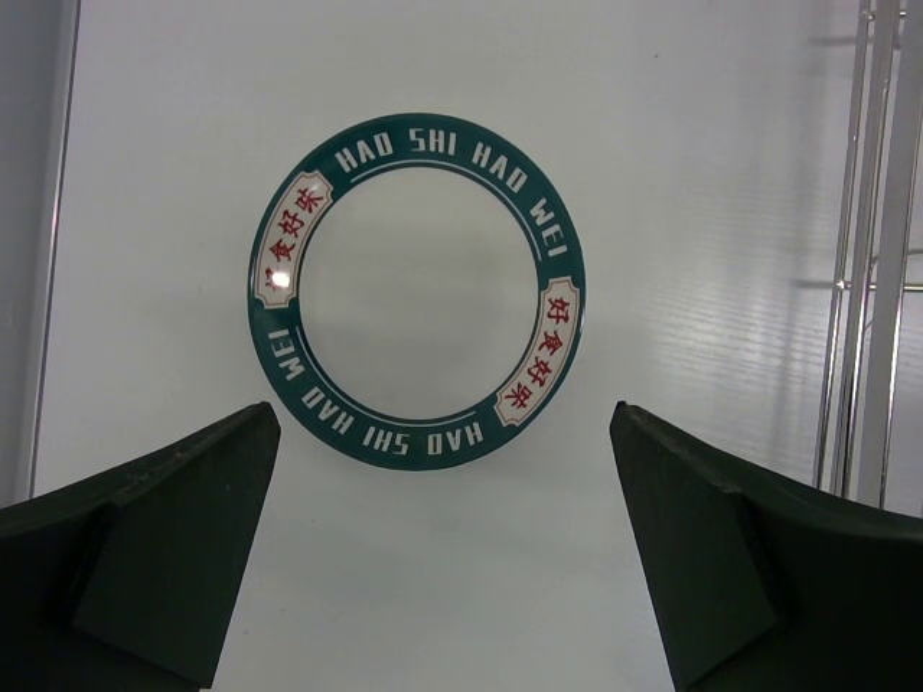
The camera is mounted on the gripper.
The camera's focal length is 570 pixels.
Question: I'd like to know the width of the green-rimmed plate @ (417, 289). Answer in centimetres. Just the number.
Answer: 18.0

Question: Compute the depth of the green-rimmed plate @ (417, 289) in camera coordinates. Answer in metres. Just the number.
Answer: 0.297

